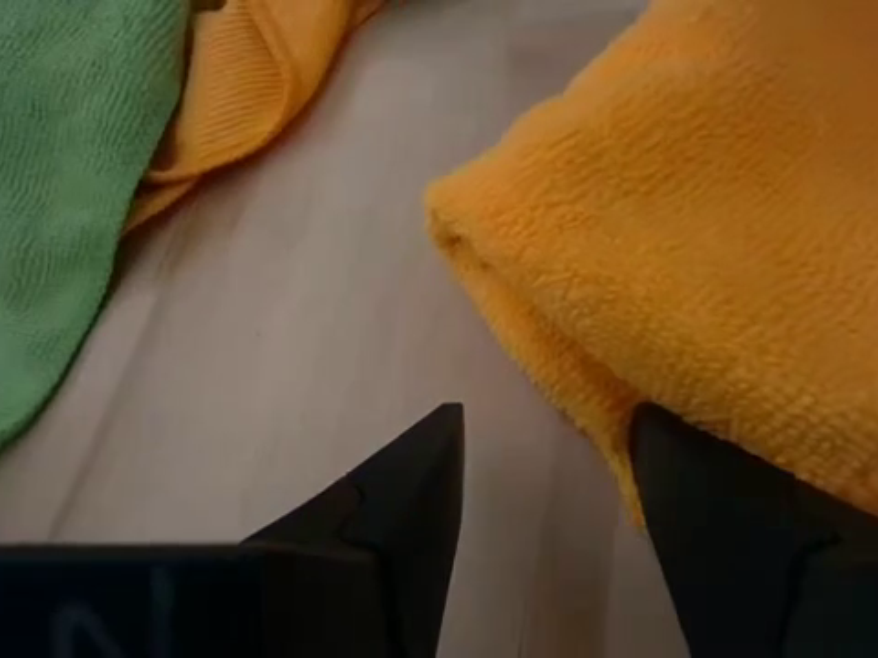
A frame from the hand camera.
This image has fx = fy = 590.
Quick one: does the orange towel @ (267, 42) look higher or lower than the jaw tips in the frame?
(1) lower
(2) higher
2
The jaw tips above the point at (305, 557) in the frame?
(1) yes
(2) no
1
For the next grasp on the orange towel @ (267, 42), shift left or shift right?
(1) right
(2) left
2
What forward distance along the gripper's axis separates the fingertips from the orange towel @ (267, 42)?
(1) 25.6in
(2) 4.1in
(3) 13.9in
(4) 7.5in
2
